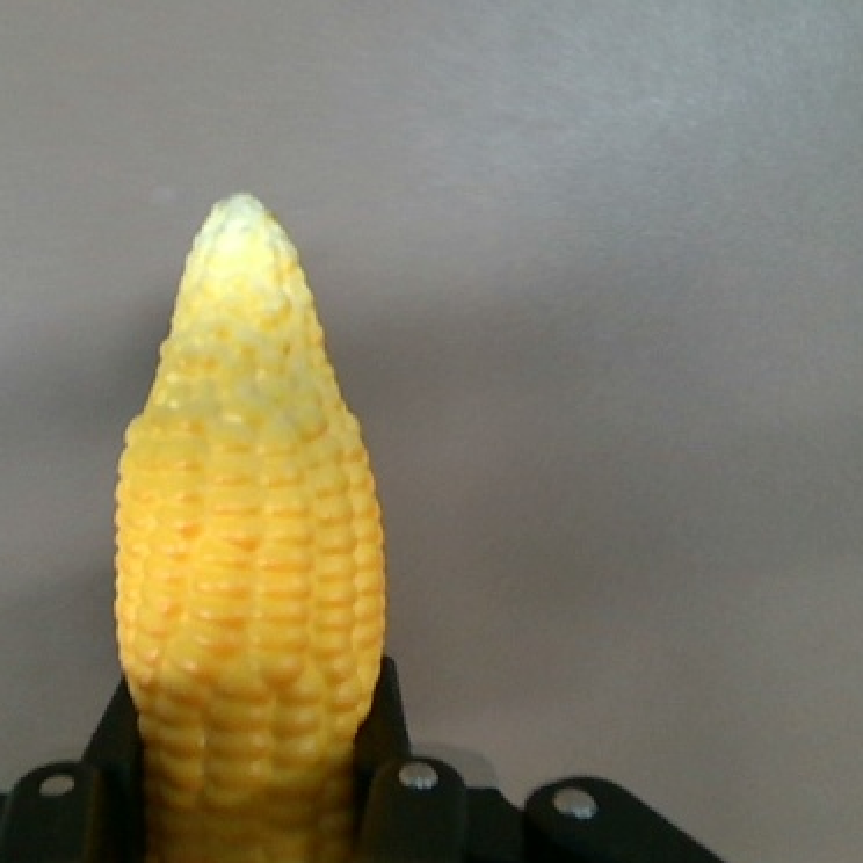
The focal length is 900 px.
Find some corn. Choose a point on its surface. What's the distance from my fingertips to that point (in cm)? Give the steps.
Where the fingertips would meet: at (262, 699), depth ≈ 16.4 cm
Corn: at (247, 520), depth ≈ 12.3 cm
Ahead = object depth − fingertip depth = 12.3 − 16.4 = -4.1 cm
Right of the fingertips ≈ 0.1 cm
Down from the fingertips ≈ -3.9 cm
Straight-line distance = √(ahead² + right² + down²) = √((-4.1)² + 0.1² + (-3.9)²) = 5.7 cm
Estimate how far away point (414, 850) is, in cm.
9.7
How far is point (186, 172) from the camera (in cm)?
22.0
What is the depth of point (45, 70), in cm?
22.0
